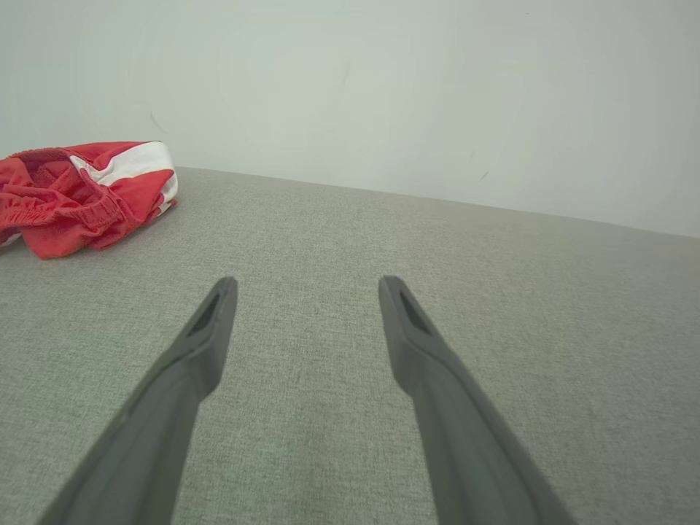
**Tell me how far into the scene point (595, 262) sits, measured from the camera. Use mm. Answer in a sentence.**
From the viewpoint of this photo, point (595, 262) is 382 mm away.

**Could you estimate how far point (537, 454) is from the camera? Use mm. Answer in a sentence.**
Point (537, 454) has a depth from the camera of 197 mm.

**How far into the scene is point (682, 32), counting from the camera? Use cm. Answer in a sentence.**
From the lens, point (682, 32) is about 56.6 cm away.

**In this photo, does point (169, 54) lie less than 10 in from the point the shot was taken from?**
no

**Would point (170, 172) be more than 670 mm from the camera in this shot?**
no

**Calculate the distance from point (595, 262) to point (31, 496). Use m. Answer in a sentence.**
The estimated distance from point (31, 496) to point (595, 262) is 0.472 m.

